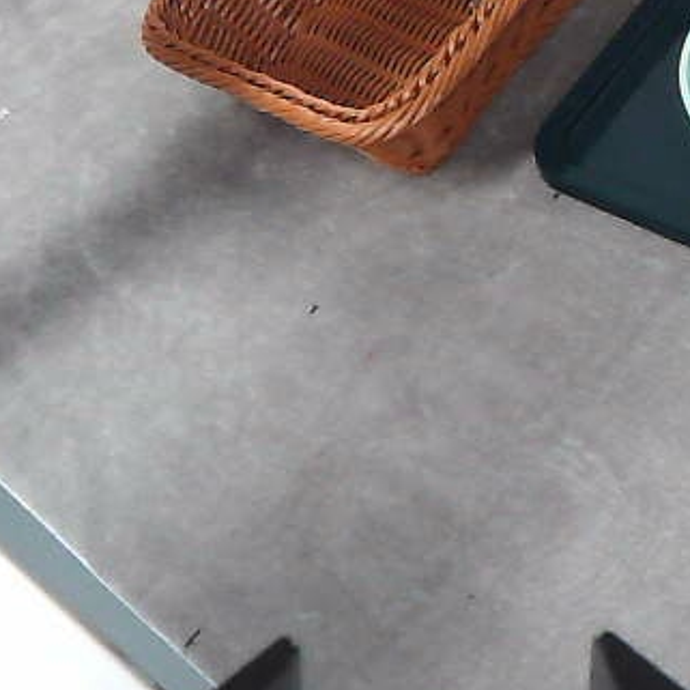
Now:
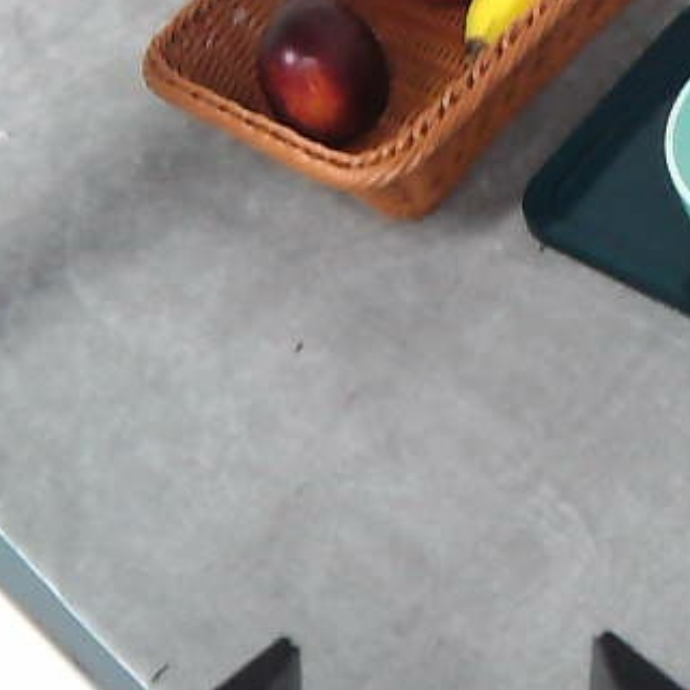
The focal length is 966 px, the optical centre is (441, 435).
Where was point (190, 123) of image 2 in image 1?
[192, 88]
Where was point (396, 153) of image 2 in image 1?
[402, 104]
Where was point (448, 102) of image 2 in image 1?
[453, 48]
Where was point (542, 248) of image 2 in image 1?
[557, 195]
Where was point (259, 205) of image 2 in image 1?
[266, 167]
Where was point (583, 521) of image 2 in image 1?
[610, 468]
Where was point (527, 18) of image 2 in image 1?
out of view
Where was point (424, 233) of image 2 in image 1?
[435, 186]
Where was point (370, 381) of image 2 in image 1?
[388, 339]
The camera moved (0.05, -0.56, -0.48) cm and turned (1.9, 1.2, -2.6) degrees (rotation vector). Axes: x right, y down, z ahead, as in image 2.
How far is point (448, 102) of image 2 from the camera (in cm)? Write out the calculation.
Same point in image 1: (453, 48)
Lens distortion: small
With the camera's turn undone = (453, 48) rotated by (-1.9, -1.2, 2.6) degrees = (449, 85)
Disparity in y = 85 - 102 = -17 px
Pixels from centre = 85 - 435 = -350 px
Depth = (focal length * move down - pixels from centre * move ahead) / disparity = (966 * (-0.56) - (-350) * (-0.48)) / (-17) = (-540.96 - 168) / (-17) = -708.96 / (-17) = 41.7 cm
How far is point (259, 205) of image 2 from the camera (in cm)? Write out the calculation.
Same point in image 1: (266, 167)
Lens distortion: small
With the camera's turn undone = (266, 167) rotated by (-1.9, -1.2, 2.6) degrees = (258, 192)
Disparity in y = 192 - 205 = -13 px
Pixels from centre = 192 - 435 = -243 px
Depth = (focal length * move down - pixels from centre * move ahead) / disparity = (966 * (-0.56) - (-243) * (-0.48)) / (-13) = (-540.96 - 116.64) / (-13) = -657.6 / (-13) = 50.6 cm
